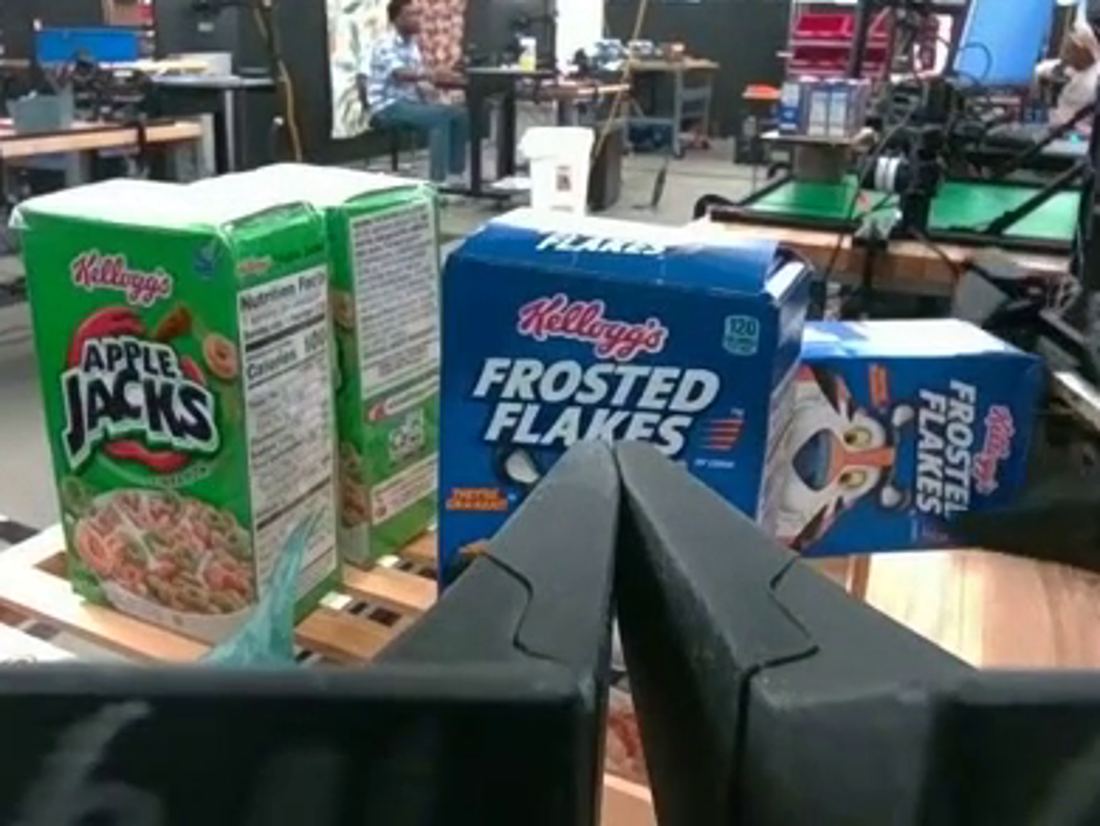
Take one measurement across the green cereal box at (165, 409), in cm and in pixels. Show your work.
True span ≈ 8.3 cm
Edge pixels: (50, 428), (331, 384)
Apparent span = √((331 - 50)² + (428 - 384)²) = 284 px
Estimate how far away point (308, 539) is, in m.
0.270
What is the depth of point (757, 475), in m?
0.190
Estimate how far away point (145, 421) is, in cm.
24.9
